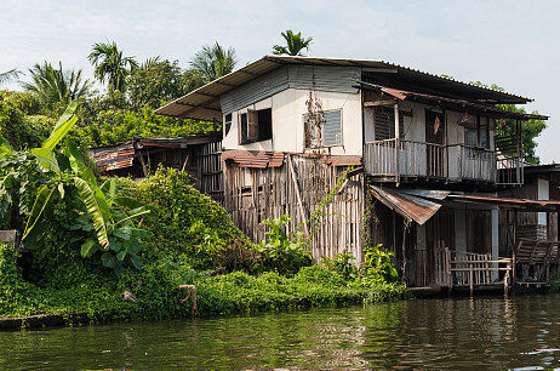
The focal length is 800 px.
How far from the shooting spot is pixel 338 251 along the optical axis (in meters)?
22.7

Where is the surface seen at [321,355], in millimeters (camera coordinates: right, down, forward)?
(522, 2110, 10006)

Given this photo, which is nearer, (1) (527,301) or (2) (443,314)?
(2) (443,314)

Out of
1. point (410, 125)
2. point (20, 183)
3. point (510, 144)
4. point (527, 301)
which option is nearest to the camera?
point (20, 183)

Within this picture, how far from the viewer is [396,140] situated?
74.8 ft

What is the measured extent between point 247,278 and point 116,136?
18.9 meters

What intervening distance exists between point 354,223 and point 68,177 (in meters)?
9.25

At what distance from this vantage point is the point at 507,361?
893 cm

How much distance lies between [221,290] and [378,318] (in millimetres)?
3847

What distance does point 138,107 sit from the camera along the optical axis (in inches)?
1748

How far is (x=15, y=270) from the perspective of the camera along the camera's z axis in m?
16.1

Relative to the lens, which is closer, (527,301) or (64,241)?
(64,241)

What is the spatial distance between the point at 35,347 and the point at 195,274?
6.20 meters

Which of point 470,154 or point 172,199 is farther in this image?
point 470,154

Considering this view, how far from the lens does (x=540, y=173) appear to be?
109ft

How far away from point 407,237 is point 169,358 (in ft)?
50.7

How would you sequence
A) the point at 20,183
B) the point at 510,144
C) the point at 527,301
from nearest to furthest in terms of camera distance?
the point at 20,183, the point at 527,301, the point at 510,144

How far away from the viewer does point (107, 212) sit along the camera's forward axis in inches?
637

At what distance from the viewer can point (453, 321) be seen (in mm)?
14609

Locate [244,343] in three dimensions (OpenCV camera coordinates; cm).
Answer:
(-50, 224, 1153)

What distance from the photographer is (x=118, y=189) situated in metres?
20.8

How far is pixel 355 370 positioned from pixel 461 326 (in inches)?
215

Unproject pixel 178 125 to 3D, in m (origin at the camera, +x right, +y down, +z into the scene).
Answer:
(-4.85, -2.90, 39.41)
